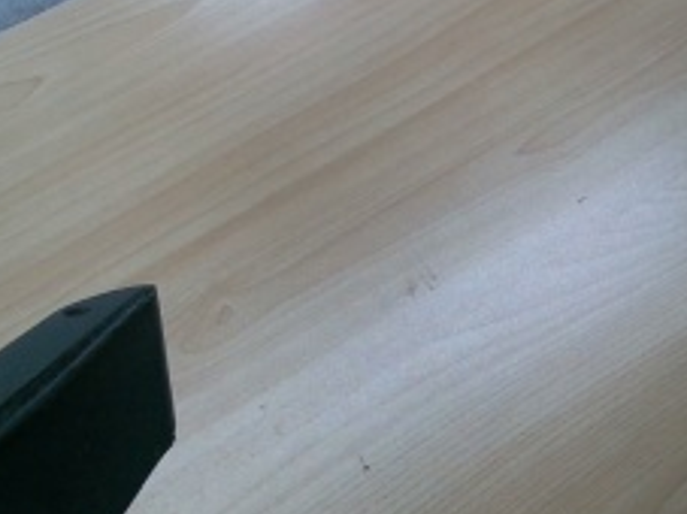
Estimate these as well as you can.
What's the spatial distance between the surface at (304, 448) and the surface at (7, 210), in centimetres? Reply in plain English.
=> From the surface at (304, 448) to the surface at (7, 210) it is 18.2 cm.
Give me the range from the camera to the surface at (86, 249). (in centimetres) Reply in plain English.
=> Seen from the camera, the surface at (86, 249) lies at a depth of 31.9 cm.
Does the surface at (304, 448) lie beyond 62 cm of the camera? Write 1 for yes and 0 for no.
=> 0
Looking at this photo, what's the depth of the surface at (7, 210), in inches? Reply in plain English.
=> The z-distance from the camera to the surface at (7, 210) is 13.1 in.
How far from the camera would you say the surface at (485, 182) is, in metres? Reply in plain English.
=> The surface at (485, 182) lies at roughly 0.308 m from the camera.
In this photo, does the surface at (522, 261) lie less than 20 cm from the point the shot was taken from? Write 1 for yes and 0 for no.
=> 0
